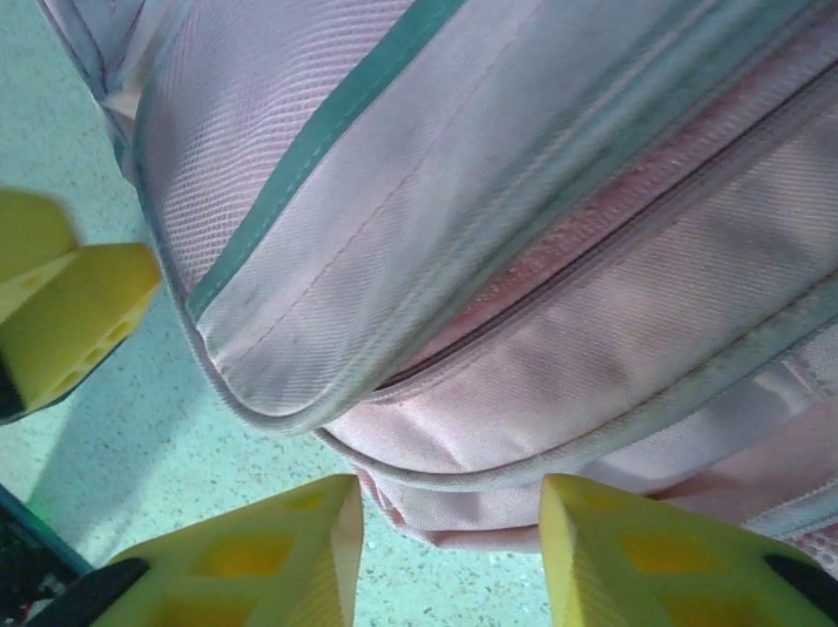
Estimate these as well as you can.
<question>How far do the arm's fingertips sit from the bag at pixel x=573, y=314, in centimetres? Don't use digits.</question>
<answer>Five centimetres</answer>
